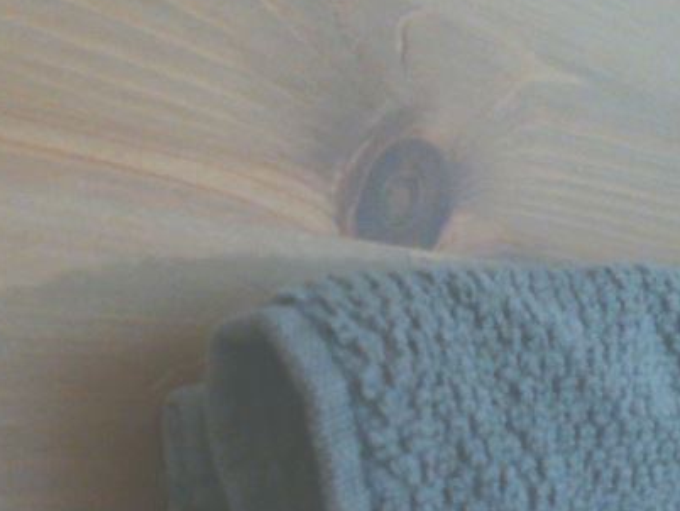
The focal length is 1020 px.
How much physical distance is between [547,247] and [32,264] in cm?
11.4

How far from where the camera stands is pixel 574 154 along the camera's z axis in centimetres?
22.0

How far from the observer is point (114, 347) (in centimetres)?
13.6

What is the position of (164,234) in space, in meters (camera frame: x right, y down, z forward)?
(-0.025, -0.003, 0.145)

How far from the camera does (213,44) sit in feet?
0.510

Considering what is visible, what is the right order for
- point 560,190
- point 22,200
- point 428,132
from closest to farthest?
1. point 22,200
2. point 428,132
3. point 560,190

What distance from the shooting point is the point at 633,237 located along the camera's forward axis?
9.16 inches

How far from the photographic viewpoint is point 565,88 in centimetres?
22.1

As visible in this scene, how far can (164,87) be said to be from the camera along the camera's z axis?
0.148 m

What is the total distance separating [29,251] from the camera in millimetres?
130

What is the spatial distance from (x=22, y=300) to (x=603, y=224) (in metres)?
0.137

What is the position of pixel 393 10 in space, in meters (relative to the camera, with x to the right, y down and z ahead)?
(0.009, -0.044, 0.186)

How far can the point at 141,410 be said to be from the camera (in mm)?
138

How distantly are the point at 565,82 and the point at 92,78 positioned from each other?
0.382ft

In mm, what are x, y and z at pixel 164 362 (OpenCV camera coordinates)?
(-24, 15, 142)

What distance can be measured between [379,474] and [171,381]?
0.110 ft

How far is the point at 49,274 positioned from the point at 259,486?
3.9 cm

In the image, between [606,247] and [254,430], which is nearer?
[254,430]

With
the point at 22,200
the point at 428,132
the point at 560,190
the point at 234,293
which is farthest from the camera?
the point at 560,190

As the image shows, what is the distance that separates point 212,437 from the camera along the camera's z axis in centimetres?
13.2

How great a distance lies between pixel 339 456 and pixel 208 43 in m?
0.068

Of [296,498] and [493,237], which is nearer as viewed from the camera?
[296,498]
